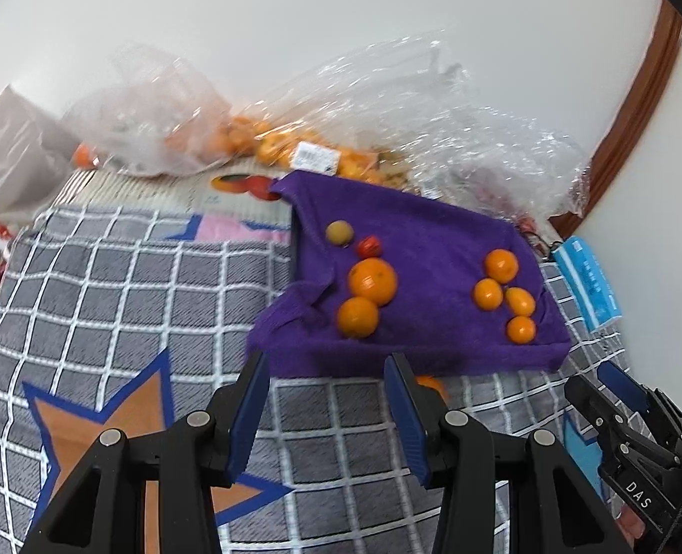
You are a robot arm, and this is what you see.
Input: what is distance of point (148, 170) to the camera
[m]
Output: It's roughly 0.258 meters from the lens.
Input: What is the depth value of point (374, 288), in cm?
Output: The camera is 24.9 centimeters from point (374, 288).
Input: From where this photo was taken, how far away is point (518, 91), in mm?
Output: Approximately 393 millimeters.
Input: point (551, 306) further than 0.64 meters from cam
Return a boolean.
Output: false
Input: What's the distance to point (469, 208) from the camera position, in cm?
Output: Around 40.6 centimeters.
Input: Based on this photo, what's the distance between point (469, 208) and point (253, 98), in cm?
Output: They're about 34.2 centimeters apart.
